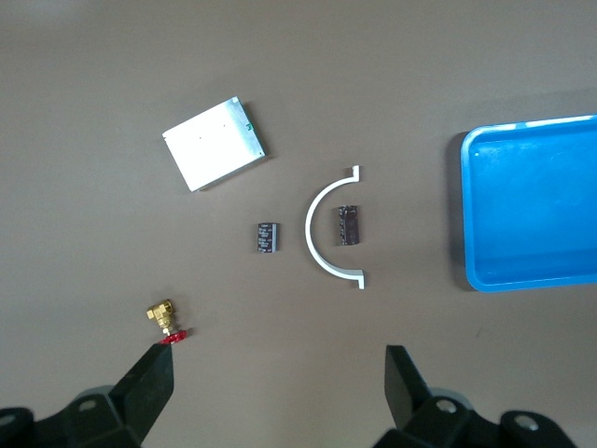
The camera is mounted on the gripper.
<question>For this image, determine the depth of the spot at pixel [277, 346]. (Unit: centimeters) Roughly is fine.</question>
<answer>63 cm</answer>
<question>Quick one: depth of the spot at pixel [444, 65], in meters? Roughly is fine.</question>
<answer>0.57 m</answer>
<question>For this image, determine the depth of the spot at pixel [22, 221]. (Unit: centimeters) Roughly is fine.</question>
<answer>61 cm</answer>
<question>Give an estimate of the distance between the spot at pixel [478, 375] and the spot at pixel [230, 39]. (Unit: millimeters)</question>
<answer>704 mm</answer>
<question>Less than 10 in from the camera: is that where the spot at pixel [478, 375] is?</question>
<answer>nope</answer>
